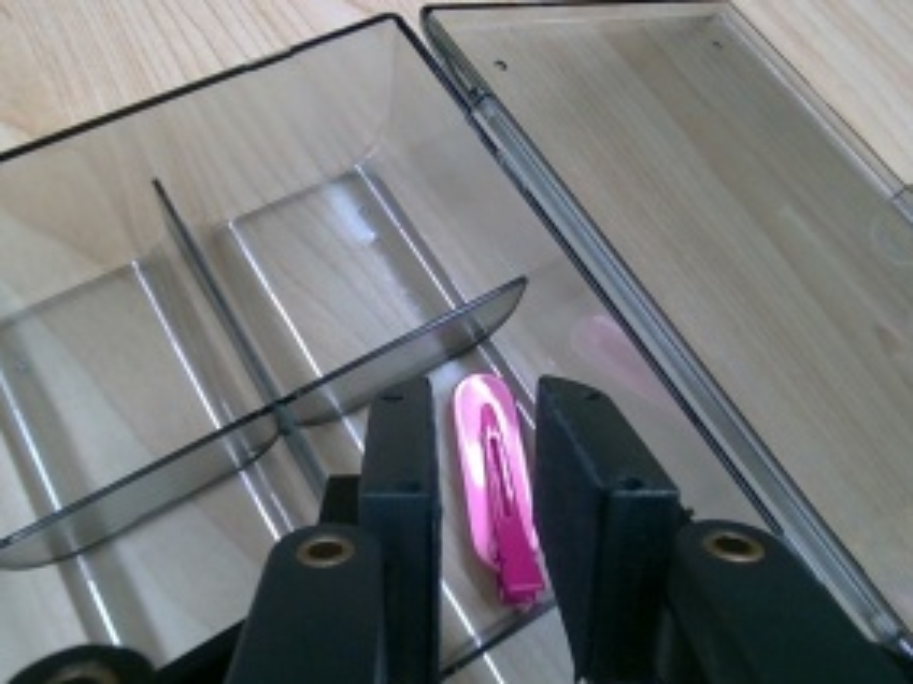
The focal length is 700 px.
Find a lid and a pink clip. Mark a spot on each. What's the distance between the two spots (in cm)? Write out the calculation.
Lid: pixel (901, 421), depth ≈ 17.8 cm
Pink clip: pixel (485, 408), depth ≈ 15.8 cm
Difference in the image plane ≈ 10.8 cm
Depth difference = 17.8 - 15.8 = 2.0 cm
Distance = √(difference in the image plane² + depth difference²) = √(10.8² + 2.0²) = 11.0 cm
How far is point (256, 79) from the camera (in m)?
0.144
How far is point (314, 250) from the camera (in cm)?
17.9
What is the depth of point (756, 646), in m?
0.056
